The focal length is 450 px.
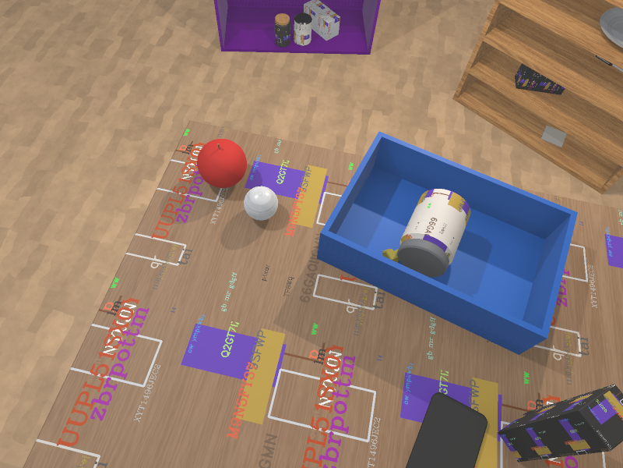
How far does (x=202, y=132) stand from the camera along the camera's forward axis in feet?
2.488

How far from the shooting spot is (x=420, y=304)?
617mm

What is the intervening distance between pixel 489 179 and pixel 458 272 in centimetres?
14.1

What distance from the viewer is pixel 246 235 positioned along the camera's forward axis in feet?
2.188

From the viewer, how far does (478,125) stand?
1792 mm

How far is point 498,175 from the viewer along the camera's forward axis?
167.4 centimetres

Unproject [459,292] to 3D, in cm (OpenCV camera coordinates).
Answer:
(18.3, 7.2, 55.7)

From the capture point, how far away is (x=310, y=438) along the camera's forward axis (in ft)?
1.760

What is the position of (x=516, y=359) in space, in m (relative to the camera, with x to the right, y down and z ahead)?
(0.271, 0.166, 0.596)

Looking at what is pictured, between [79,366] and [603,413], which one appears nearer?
[603,413]

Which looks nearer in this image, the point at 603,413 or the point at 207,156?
the point at 603,413

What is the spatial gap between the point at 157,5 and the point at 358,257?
1.960m

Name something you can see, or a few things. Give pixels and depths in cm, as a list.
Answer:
- ball [261, 203]: 64.1 cm
- box [568, 427]: 42.0 cm
- jar [434, 232]: 57.6 cm

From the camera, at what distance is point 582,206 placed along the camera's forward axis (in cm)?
72.4

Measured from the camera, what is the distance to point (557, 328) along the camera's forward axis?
620 mm

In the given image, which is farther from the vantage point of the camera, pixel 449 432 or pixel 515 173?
pixel 515 173

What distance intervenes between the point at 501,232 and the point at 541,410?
0.271m

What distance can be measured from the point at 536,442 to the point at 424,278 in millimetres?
210
